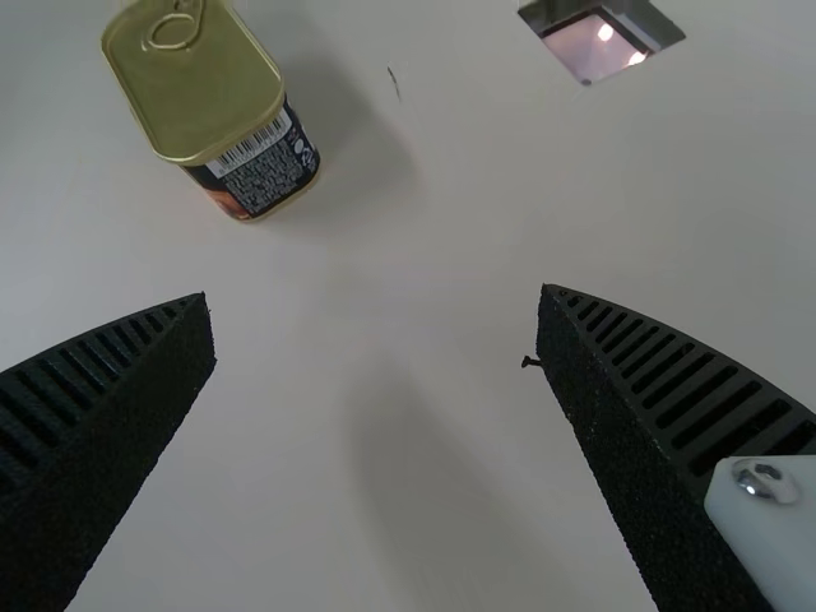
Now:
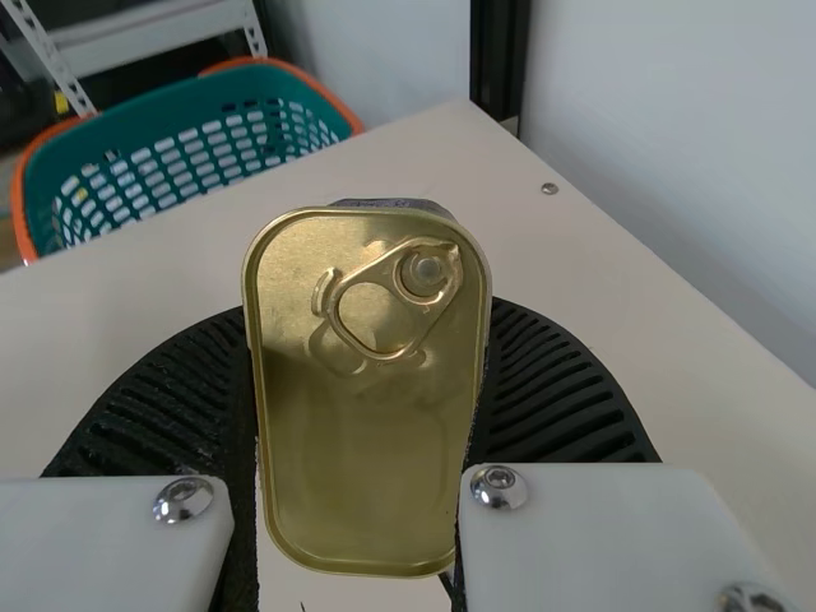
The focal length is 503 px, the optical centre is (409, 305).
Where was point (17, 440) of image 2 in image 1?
out of view
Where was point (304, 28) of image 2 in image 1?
out of view
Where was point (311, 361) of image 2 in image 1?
moved
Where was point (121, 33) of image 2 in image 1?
out of view
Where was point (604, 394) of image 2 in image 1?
on the gripper
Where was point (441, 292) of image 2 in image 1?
moved
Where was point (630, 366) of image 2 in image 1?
out of view
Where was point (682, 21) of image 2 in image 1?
out of view
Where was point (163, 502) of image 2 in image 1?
on the gripper
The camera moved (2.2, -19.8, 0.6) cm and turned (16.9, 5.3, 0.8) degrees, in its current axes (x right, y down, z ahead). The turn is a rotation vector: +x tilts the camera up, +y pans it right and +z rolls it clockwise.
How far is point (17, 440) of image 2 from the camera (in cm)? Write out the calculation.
Match in image 1: out of view, so can't triangulate
Depth by eye ≈ 34.5 cm
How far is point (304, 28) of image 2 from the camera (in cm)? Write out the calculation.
Match in image 1: out of view, so can't triangulate
Depth by eye ≈ 102.2 cm
